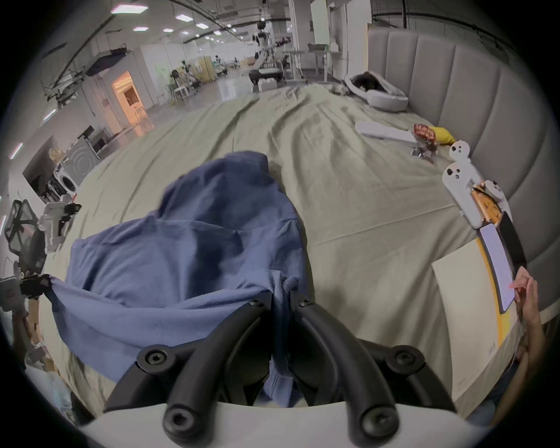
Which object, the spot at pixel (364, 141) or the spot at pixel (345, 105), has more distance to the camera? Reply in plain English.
Seen from the camera, of the spot at pixel (364, 141) and the spot at pixel (345, 105) the further one is the spot at pixel (345, 105).

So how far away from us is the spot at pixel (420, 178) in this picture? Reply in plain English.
The spot at pixel (420, 178) is at a depth of 21.3 cm.

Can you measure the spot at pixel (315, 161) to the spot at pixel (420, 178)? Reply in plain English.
Taking depth into account, the spot at pixel (315, 161) and the spot at pixel (420, 178) are 19.3 cm apart.

